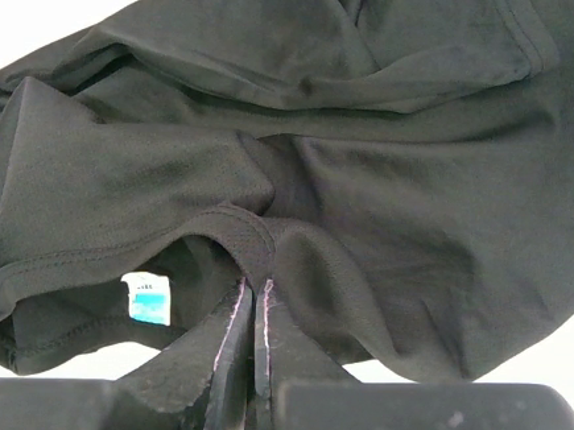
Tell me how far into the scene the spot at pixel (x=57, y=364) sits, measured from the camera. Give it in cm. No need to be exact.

It's 24 centimetres away.

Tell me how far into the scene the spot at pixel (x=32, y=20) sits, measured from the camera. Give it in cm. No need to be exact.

It's 31 centimetres away.

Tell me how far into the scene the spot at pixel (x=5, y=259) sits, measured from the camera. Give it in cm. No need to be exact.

It's 23 centimetres away.

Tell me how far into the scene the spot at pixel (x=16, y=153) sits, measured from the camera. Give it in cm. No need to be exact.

It's 24 centimetres away.

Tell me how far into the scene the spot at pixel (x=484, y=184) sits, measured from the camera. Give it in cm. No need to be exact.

It's 28 centimetres away.

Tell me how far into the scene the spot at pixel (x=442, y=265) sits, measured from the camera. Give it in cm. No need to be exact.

It's 27 centimetres away.

